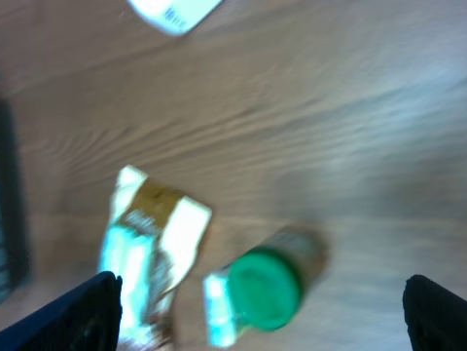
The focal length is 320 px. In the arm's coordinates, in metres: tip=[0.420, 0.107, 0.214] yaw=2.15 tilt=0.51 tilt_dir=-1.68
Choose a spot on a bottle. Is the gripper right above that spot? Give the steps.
Bottle: pixel (173, 15)
Going straight down, the gripper lands at: (366, 187)
Offset right in the picture ≈ -0.196 m
Offset up in the picture ≈ 0.172 m
Picture right, in the arm's axes = (cos(yaw), sin(yaw)) = (cos(2.15), sin(2.15)) = (-0.547, 0.837)
Picture up, in the arm's axes = (-sin(yaw), cos(yaw)) = (-0.837, -0.547)
Move = offset right * picture right + offset up * picture up = -0.196 * (-0.547, 0.837) + 0.172 * (-0.837, -0.547) = (-0.037, -0.258) m
Goal = tip + move = (0.420, 0.107) + (-0.037, -0.258) = (0.383, -0.151) m
Length of the move = sqrt((-0.037)^2 + (-0.258)^2) = 0.261 m
Lined up (within 0.02 m)? 0.261 >= 0.02, so no
